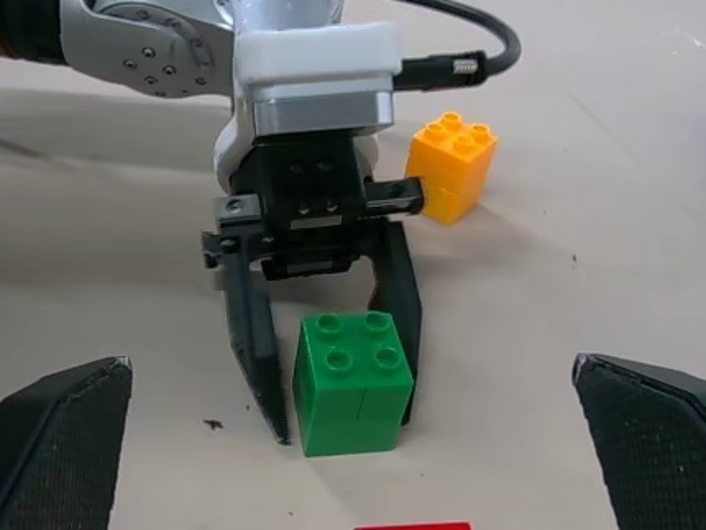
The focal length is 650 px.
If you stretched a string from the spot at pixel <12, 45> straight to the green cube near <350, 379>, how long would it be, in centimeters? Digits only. 19.5
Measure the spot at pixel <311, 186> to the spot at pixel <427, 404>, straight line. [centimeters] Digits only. 8.8
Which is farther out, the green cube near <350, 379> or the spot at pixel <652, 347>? spot at pixel <652, 347>
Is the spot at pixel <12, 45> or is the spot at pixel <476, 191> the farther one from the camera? spot at pixel <476, 191>
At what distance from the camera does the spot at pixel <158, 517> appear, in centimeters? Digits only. 18.4
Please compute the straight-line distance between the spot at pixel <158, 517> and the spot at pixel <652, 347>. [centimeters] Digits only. 20.7
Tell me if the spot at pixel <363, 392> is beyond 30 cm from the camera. no
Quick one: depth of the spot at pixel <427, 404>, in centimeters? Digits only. 23.4
